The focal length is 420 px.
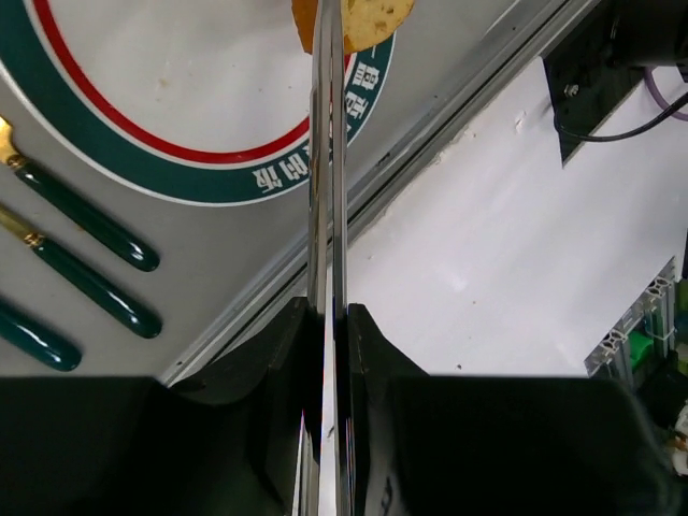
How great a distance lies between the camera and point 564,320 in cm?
57.4

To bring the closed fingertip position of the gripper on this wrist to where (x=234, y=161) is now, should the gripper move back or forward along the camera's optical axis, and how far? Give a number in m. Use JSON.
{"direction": "forward", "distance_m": 0.091}

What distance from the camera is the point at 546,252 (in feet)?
1.570

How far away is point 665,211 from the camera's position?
0.608 m

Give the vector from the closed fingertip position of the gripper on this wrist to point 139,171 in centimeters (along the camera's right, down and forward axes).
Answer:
(-9.6, -6.2, 6.1)

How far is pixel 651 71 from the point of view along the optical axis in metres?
0.437

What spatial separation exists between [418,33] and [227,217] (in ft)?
0.572

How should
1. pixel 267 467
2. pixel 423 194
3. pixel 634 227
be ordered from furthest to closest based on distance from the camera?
pixel 634 227 → pixel 423 194 → pixel 267 467

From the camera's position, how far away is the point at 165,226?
0.799 ft

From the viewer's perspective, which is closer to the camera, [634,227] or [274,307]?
[274,307]

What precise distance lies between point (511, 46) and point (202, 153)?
26.1 cm

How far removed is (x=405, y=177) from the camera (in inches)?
12.95

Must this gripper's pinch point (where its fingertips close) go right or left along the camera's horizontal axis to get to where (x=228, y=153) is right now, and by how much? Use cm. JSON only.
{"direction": "left", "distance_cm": 5.9}

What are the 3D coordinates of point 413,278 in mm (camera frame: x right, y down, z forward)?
(62, 15, 376)

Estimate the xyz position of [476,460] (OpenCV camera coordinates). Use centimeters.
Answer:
(0.9, 1.4, 3.0)

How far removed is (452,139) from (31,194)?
280 mm

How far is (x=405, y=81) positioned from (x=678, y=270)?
70.7 cm

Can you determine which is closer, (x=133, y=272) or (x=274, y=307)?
(x=133, y=272)

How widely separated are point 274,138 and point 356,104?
0.054 m

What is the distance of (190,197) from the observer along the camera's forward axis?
0.226 m

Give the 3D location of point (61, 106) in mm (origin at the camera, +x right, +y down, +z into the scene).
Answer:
(-125, -69, 185)

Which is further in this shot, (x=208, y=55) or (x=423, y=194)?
(x=423, y=194)

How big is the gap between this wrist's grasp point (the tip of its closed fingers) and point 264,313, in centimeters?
17.0

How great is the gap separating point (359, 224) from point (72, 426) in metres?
0.298

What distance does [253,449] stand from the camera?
0.200 ft

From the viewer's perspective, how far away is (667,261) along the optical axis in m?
0.684

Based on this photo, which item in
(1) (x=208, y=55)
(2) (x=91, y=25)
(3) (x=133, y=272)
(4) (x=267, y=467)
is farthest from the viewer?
(3) (x=133, y=272)
